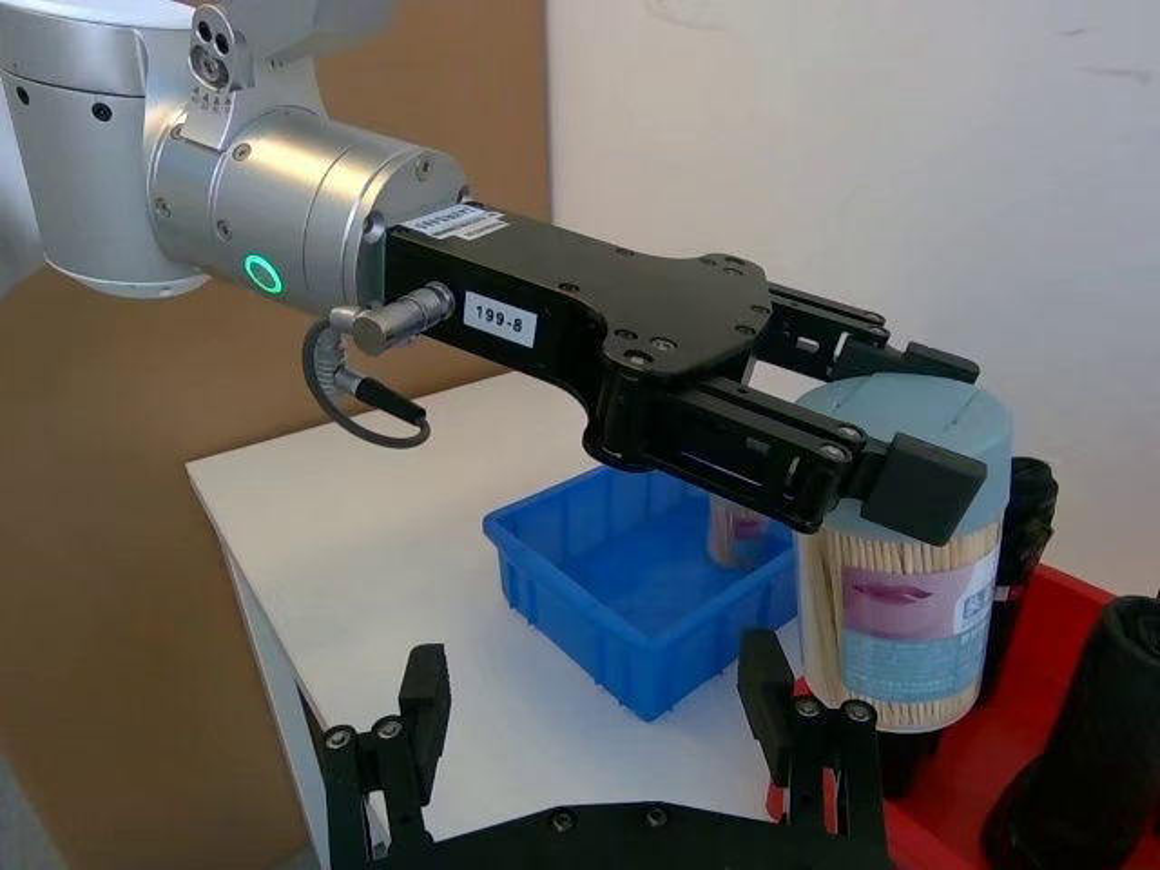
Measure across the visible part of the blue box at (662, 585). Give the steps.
True size ≈ 17.6 cm
Edge pixels: (582, 476), (723, 667)
Apparent size = √((723 - 582)² + (667 - 476)²) = 237 px
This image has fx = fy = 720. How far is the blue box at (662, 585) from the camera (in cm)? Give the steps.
Distance from the camera = focal length × true size / apparent size = 720 × 17.6 / 237 = 53.5 cm
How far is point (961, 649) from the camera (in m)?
0.170
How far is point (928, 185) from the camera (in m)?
0.533
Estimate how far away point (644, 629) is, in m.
0.506
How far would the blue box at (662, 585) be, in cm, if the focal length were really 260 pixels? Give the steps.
Distance from the camera = focal length × true size / apparent size = 260 × 17.6 / 237 = 19.3 cm
